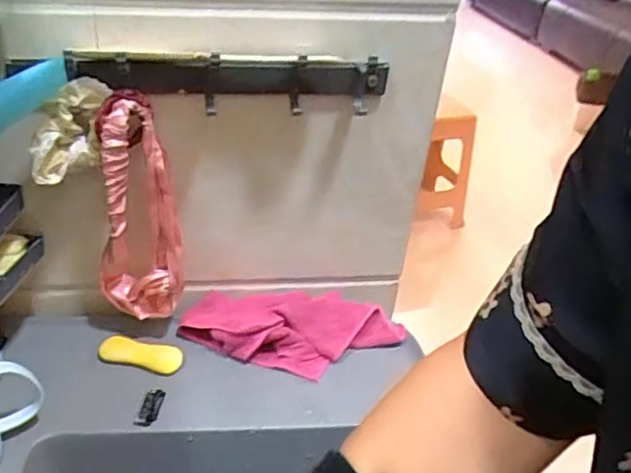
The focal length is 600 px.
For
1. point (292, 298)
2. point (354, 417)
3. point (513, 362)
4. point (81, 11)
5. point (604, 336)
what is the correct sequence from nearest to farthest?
point (604, 336) → point (513, 362) → point (81, 11) → point (354, 417) → point (292, 298)

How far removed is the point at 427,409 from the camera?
0.345 metres

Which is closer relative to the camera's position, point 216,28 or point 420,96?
point 216,28

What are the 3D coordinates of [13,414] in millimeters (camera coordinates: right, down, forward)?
(-267, 157, 510)

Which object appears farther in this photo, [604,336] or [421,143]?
[421,143]

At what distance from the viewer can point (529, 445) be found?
0.343 meters

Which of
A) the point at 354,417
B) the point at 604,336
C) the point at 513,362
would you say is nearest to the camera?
the point at 604,336

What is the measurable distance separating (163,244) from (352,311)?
0.724 ft

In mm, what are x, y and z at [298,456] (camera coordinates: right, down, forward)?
(-17, 212, 577)

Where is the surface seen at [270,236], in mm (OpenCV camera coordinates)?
(-50, 1, 653)

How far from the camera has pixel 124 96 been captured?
52.1 centimetres

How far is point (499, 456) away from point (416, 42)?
1.208ft

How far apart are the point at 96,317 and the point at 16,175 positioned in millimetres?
185

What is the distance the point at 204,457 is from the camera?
564 mm

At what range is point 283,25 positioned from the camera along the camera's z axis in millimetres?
535

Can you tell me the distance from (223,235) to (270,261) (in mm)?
64

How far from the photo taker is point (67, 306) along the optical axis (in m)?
0.652

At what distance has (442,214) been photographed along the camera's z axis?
7.588 ft

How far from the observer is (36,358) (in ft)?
1.926

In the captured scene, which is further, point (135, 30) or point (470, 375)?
point (135, 30)

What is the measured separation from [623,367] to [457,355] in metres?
0.094

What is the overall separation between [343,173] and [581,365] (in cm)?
35.8

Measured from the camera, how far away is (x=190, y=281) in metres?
0.664
